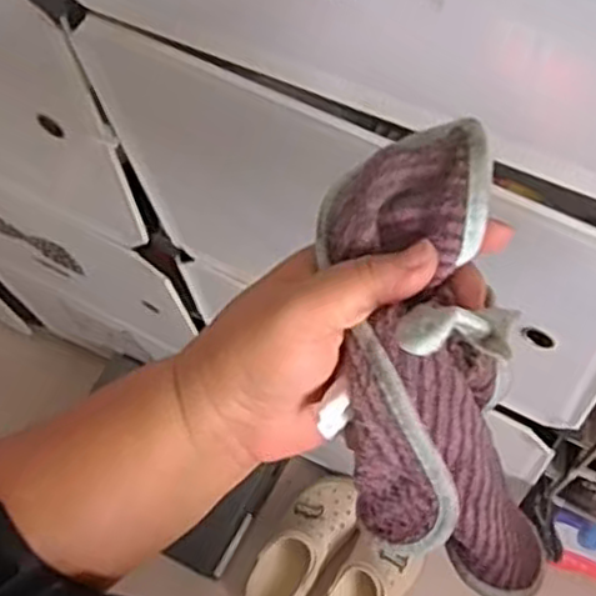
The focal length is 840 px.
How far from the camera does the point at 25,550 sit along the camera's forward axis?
0.304m

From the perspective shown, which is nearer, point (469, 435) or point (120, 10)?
point (469, 435)

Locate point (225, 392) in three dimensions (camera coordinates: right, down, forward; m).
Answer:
(-0.025, 0.035, 0.309)

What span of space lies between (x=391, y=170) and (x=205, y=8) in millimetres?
219

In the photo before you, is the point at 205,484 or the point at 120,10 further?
the point at 120,10

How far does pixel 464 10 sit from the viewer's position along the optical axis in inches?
14.69

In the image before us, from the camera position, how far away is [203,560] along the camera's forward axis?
121.1 cm

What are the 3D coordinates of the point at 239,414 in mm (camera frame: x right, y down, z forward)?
(-21, 43, 313)

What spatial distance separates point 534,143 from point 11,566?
0.303 meters

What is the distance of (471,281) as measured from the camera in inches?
12.32

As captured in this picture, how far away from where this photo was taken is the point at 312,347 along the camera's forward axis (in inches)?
11.80

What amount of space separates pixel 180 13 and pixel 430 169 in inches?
9.60

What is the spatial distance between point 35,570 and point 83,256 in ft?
2.333

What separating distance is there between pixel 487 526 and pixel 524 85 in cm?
20.5

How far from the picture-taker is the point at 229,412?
31.4 cm

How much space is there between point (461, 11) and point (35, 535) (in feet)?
0.901

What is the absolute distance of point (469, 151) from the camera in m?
0.302

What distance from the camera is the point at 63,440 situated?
0.311 meters

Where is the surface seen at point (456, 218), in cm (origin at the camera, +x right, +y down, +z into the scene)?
(5.7, -2.8, 29.7)

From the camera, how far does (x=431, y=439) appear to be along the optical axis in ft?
1.016
